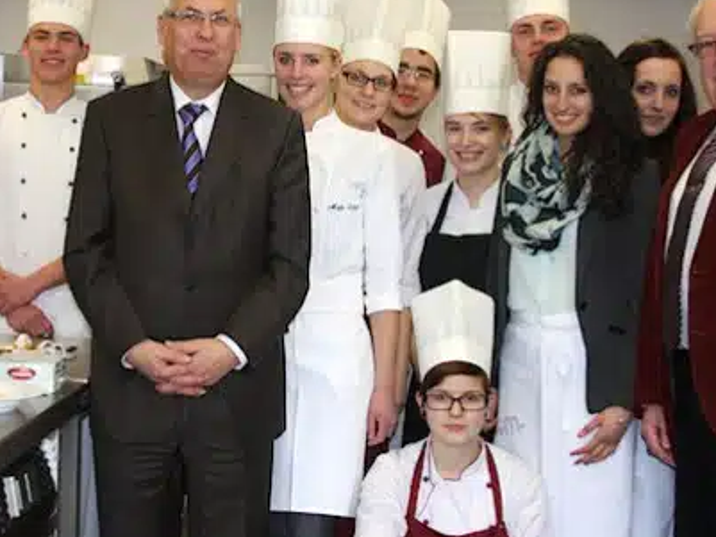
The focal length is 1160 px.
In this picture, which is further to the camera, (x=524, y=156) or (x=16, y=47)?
(x=16, y=47)

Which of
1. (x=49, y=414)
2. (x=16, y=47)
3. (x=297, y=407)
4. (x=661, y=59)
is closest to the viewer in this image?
(x=49, y=414)

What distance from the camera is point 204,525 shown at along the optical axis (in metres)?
2.01

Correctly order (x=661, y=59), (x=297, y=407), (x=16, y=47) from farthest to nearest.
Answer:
1. (x=16, y=47)
2. (x=661, y=59)
3. (x=297, y=407)

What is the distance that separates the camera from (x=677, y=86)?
8.87 feet

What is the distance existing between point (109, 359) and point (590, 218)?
36.9 inches

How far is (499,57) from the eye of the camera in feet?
8.31

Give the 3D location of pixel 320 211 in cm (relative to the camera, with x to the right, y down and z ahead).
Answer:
(-8, -11, 232)

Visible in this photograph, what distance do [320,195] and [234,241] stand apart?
14.5 inches

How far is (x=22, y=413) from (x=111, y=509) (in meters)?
0.27

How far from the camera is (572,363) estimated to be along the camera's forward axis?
88.1 inches

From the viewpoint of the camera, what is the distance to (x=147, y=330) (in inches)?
78.5

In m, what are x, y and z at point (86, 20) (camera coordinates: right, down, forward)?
(-0.73, -0.67, 3.08)

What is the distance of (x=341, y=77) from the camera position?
2.61m

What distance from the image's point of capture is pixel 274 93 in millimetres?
5412

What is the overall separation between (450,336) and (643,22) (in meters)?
4.73

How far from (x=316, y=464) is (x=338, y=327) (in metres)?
0.27

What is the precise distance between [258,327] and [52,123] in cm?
126

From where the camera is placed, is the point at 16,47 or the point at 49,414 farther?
the point at 16,47

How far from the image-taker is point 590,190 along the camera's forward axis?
2.22m

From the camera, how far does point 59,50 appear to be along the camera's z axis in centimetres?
296

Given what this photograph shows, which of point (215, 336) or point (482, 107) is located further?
point (482, 107)

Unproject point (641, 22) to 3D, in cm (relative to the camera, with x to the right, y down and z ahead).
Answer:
(157, -137, 648)
